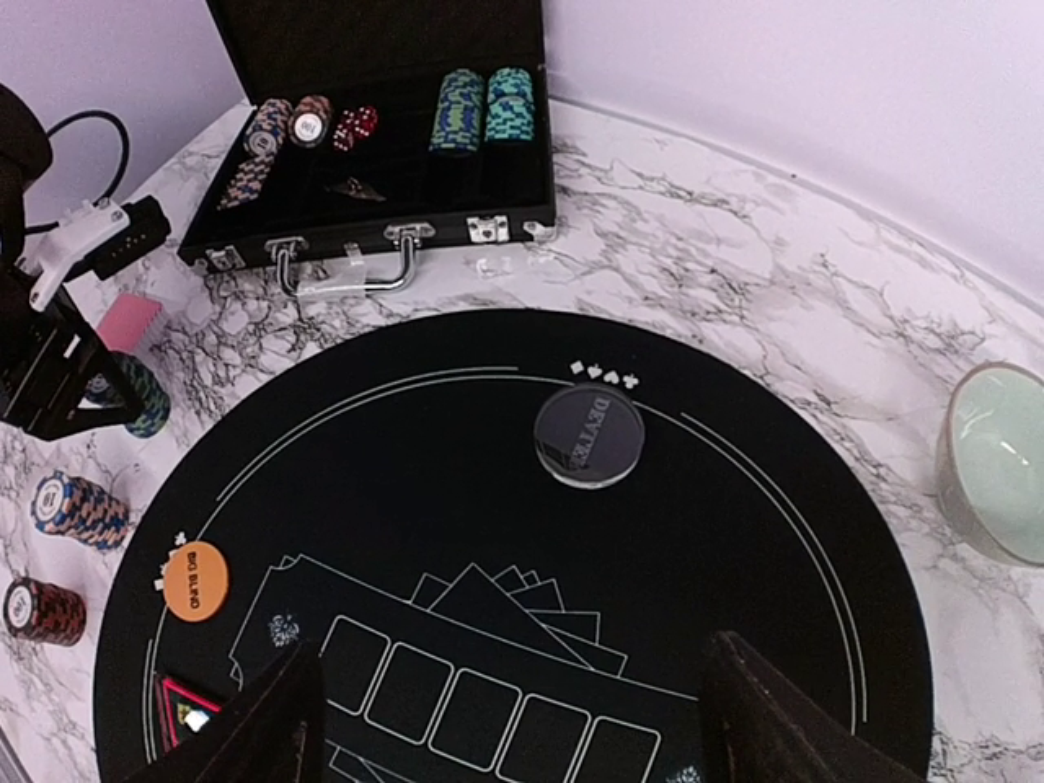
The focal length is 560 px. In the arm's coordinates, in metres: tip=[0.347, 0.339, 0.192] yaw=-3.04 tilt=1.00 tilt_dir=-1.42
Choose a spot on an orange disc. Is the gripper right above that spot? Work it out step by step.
Orange disc: at (198, 571)
Where the gripper would land: (546, 687)
Error right in the image ~ -0.201 m
Error up in the image ~ 0.055 m
Image right, in the arm's axes = (cos(yaw), sin(yaw)) = (cos(-3.04), sin(-3.04)) = (-0.995, -0.101)
Image up, in the arm's axes = (-sin(yaw), cos(yaw)) = (0.101, -0.995)
Move = error right * image right + error up * image up = -0.201 * (-0.995, -0.101) + 0.055 * (0.101, -0.995) = (0.206, -0.034) m
Target = tip + move = (0.347, 0.339) + (0.206, -0.034) = (0.553, 0.305) m
Length of the move = sqrt(0.206**2 + (-0.034)**2) = 0.209 m
Lined up (within 0.02 m)? 0.209 >= 0.02, so no
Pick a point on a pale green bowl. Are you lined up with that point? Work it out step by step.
Pale green bowl: at (990, 441)
Where the gripper would land: (546, 687)
Error right in the image ~ 0.270 m
Error up in the image ~ 0.092 m
Image right, in the arm's axes = (cos(yaw), sin(yaw)) = (cos(-3.04), sin(-3.04)) = (-0.995, -0.101)
Image up, in the arm's axes = (-sin(yaw), cos(yaw)) = (0.101, -0.995)
Move = error right * image right + error up * image up = 0.270 * (-0.995, -0.101) + 0.092 * (0.101, -0.995) = (-0.259, -0.119) m
Target = tip + move = (0.347, 0.339) + (-0.259, -0.119) = (0.088, 0.220) m
Length of the move = sqrt((-0.259)**2 + (-0.119)**2) = 0.285 m
Lined up (within 0.02 m)? 0.285 >= 0.02, so no
